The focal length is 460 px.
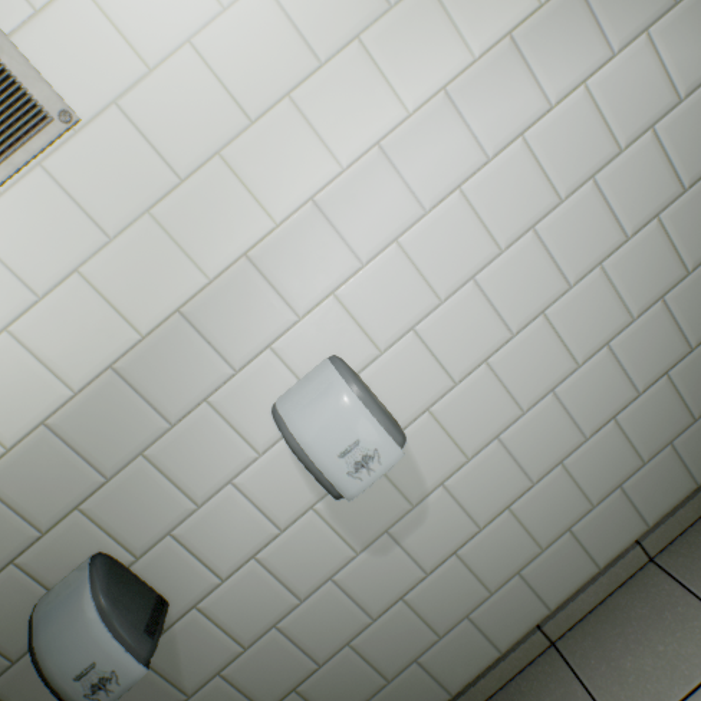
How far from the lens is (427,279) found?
1.43m

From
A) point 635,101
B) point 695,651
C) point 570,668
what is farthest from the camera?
point 570,668

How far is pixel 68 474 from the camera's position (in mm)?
1359

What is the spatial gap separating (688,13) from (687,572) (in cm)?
188

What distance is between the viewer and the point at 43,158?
117 centimetres

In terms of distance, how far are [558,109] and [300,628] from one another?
1891 millimetres

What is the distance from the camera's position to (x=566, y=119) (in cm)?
140

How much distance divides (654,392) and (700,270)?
1.48 feet

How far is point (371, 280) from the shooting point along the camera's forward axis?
140 cm

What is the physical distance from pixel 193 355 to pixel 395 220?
723 millimetres

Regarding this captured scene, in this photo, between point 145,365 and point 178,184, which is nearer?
point 178,184

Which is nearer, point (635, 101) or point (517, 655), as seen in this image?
point (635, 101)

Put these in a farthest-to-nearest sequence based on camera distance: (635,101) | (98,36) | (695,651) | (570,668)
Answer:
(570,668) > (695,651) > (635,101) > (98,36)

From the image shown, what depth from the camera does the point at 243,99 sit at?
1.23 metres

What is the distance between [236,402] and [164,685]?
3.34 feet

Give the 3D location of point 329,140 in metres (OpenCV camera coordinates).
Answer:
(-0.06, -0.60, 1.29)

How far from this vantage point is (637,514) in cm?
178

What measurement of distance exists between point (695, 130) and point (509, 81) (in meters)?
0.67

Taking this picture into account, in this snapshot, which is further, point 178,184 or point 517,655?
point 517,655

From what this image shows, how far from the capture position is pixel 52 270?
1.23 m

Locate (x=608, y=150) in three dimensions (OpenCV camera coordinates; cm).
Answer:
(82, -64, 144)

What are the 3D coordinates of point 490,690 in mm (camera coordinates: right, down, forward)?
(539, 1304, 1807)

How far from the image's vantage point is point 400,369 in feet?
4.84
